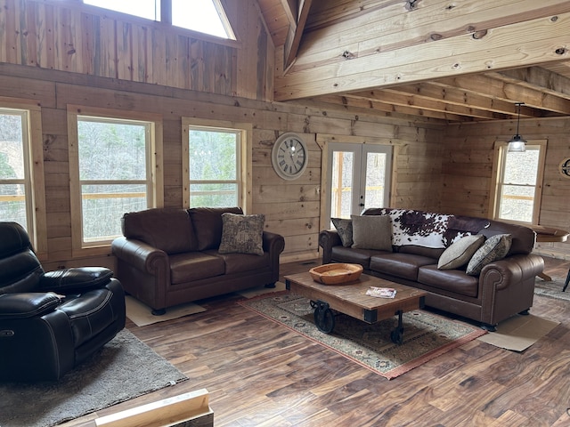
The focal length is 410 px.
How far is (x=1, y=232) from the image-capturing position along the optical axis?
304 centimetres

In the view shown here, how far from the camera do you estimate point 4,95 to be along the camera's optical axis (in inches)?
144

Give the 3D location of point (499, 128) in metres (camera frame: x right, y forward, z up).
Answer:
(3.90, 7.40, 1.55)

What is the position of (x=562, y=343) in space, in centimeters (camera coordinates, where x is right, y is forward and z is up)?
(231, 338, -108)

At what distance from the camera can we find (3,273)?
9.50 ft

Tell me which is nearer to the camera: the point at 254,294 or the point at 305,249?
the point at 254,294

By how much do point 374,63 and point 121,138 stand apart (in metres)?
2.77

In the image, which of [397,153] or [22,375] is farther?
[397,153]

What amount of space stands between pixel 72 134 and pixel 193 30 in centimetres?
182

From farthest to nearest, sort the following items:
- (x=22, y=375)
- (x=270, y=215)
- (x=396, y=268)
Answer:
(x=270, y=215) → (x=396, y=268) → (x=22, y=375)

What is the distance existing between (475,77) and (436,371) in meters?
3.38

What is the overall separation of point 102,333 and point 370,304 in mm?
1972

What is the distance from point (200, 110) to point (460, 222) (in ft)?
10.6

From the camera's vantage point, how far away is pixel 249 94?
525 centimetres

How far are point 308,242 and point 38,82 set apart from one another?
13.0ft

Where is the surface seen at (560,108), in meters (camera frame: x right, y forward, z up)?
(4.05, 5.97, 1.54)

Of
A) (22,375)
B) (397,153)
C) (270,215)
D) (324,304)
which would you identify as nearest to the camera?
(22,375)

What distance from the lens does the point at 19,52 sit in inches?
145

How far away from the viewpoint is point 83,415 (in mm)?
2283

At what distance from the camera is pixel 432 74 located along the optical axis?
3541 mm

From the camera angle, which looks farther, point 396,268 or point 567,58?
point 396,268

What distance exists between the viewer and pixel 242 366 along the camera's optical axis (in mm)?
2893

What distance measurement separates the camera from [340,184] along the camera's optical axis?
6508 mm
